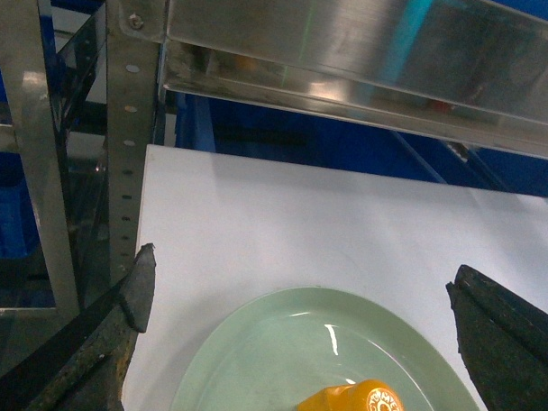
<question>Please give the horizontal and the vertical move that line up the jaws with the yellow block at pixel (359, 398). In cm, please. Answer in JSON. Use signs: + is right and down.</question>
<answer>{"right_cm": 3.3, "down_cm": 8.9}</answer>
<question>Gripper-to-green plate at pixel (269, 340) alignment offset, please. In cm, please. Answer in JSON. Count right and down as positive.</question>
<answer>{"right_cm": -0.7, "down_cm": 11.4}</answer>
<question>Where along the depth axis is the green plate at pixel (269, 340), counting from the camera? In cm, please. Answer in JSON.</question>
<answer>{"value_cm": 22.1}</answer>
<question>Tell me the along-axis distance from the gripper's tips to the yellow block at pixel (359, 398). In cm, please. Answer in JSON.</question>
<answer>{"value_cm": 2.0}</answer>
